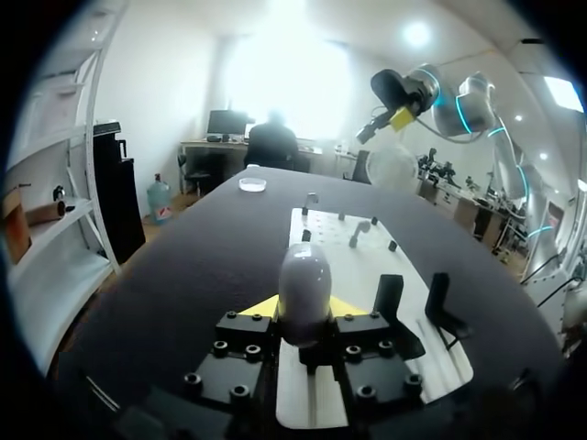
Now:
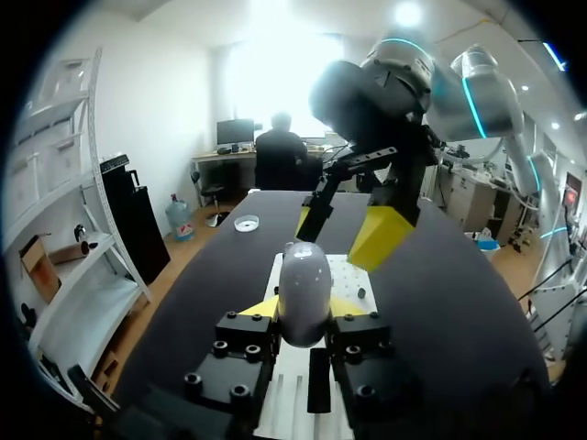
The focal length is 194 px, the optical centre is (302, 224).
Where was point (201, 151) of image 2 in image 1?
[190, 137]
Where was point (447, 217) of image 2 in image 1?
[441, 212]
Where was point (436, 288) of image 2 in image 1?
[450, 255]
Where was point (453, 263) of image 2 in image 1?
[457, 241]
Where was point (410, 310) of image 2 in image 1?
[437, 267]
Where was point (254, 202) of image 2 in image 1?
[254, 174]
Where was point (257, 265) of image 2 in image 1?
[271, 216]
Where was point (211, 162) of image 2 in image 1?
[199, 149]
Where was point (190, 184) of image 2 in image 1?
[175, 167]
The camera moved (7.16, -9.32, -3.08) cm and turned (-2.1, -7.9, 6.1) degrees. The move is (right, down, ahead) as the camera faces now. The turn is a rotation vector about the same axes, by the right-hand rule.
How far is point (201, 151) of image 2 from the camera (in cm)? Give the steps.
Same point in image 1: (190, 137)
Lens distortion: too large to triangulate
Depth by eye ≈ 225.7 cm
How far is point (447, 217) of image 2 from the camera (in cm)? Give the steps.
Same point in image 1: (441, 212)
Lens distortion: too large to triangulate
Depth by eye ≈ 49.3 cm
